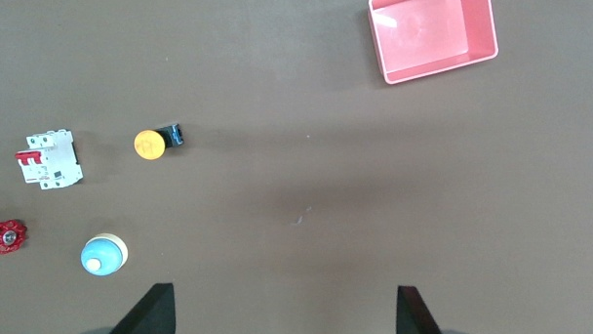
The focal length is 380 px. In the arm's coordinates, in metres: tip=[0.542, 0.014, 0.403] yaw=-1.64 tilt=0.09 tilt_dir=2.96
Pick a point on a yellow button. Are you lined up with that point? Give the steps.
Yellow button: pixel (148, 142)
Spot straight below the gripper: (307, 141)
Error right in the image: about -0.203 m
Error up in the image: about 0.015 m
Image right, in the arm's axes = (cos(yaw), sin(yaw)) = (cos(-1.64), sin(-1.64)) = (-0.069, -0.998)
Image up, in the arm's axes = (-sin(yaw), cos(yaw)) = (0.998, -0.069)
Move = error right * image right + error up * image up = -0.203 * (-0.069, -0.998) + 0.015 * (0.998, -0.069) = (0.029, 0.202) m
Target = tip + move = (0.542, 0.014) + (0.029, 0.202) = (0.571, 0.216) m
Length of the move = sqrt(0.029^2 + 0.202^2) = 0.204 m
Lined up (within 0.02 m)? 0.204 >= 0.02, so no
